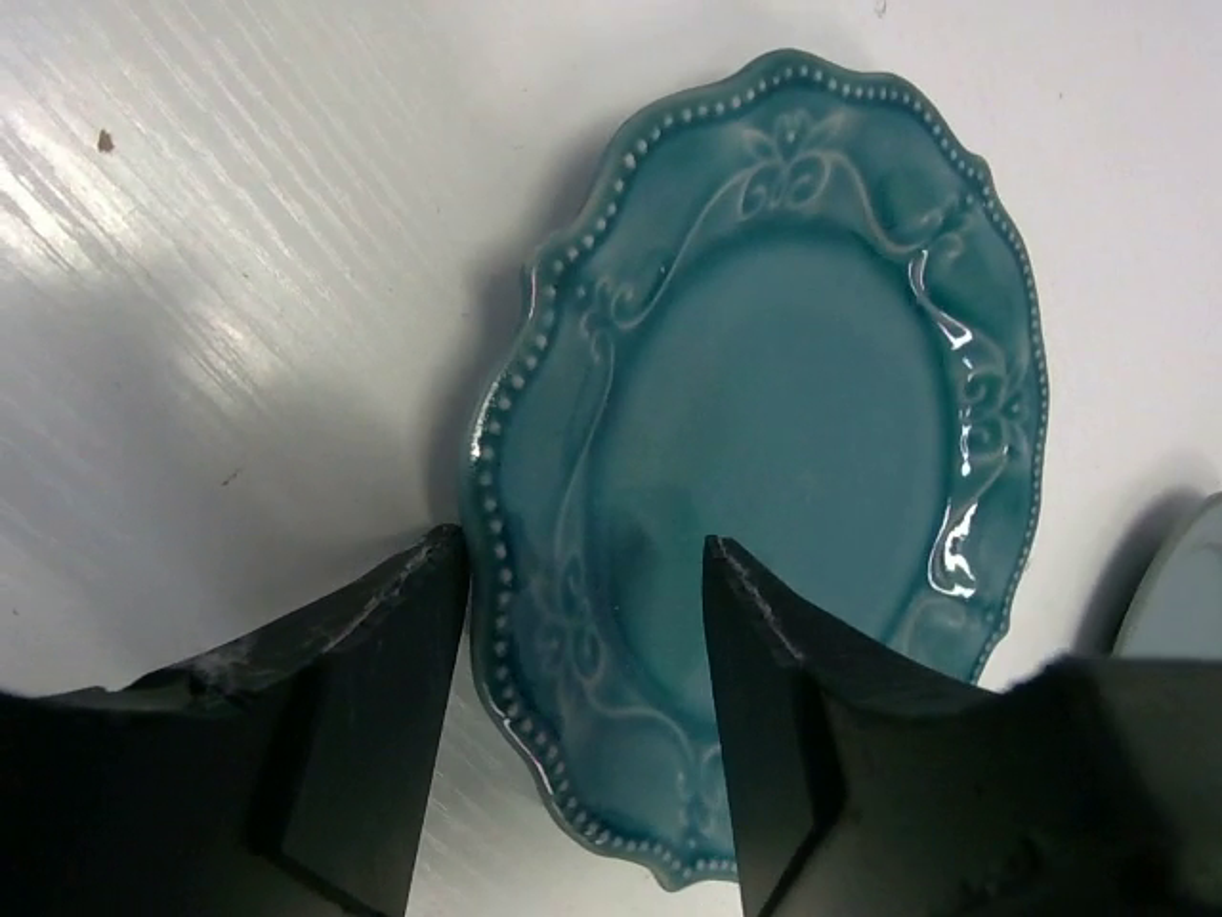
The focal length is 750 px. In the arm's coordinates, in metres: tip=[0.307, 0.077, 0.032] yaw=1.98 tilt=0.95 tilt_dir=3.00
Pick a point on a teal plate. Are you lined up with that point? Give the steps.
Teal plate: at (778, 352)
Spot straight below the gripper: (565, 544)
Offset right in the picture ≈ 0.068 m
Offset up in the picture ≈ 0.041 m
Picture right, in the arm's axes = (cos(yaw), sin(yaw)) = (cos(1.98), sin(1.98)) = (-0.398, 0.917)
Picture up, in the arm's axes = (-sin(yaw), cos(yaw)) = (-0.917, -0.398)
Move = offset right × picture right + offset up × picture up = 0.068 × (-0.398, 0.917) + 0.041 × (-0.917, -0.398) = (-0.065, 0.046) m
New position = tip + move = (0.307, 0.077) + (-0.065, 0.046) = (0.242, 0.123) m
Distance to move = √((-0.065)² + 0.046²) = 0.080 m
Lined up (within 0.02 m)? 0.080 ≥ 0.02, so no
